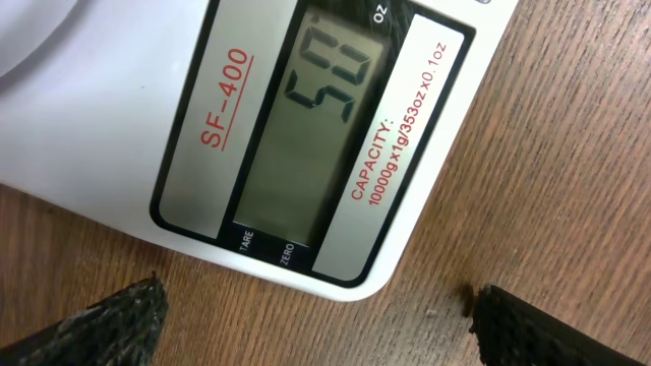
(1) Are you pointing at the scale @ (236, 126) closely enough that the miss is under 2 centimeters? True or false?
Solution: false
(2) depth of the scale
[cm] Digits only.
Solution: 7.4
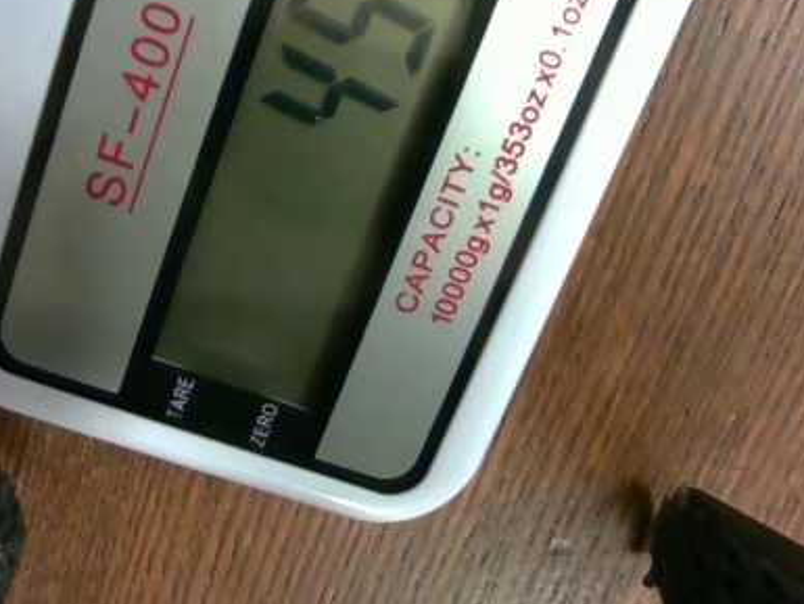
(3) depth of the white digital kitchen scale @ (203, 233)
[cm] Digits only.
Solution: 7.7
